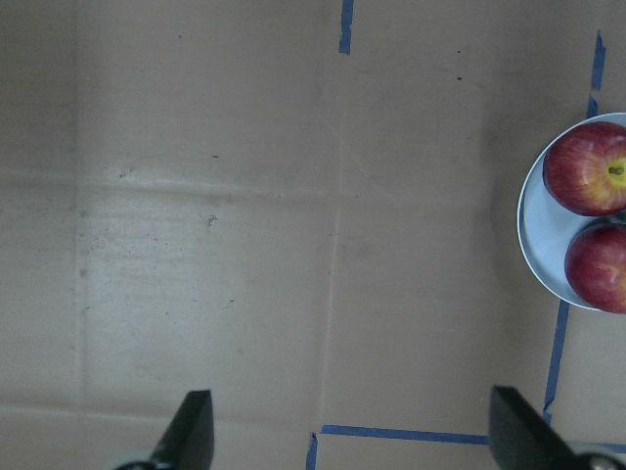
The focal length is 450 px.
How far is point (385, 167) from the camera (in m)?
0.43
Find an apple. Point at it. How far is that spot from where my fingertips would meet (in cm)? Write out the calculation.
Where the fingertips would meet: pixel (348, 400), depth ≈ 16.0 cm
Apple: pixel (585, 162), depth ≈ 36.1 cm
Ahead = object depth − fingertip depth = 36.1 − 16.0 = 20.1 cm
Right of the fingertips ≈ 20.4 cm
Down from the fingertips ≈ -11.7 cm
Straight-line distance = √(ahead² + right² + down²) = √(20.1² + 20.4² + (-11.7)²) = 30.9 cm
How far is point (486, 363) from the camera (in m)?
0.46
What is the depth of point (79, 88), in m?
0.42
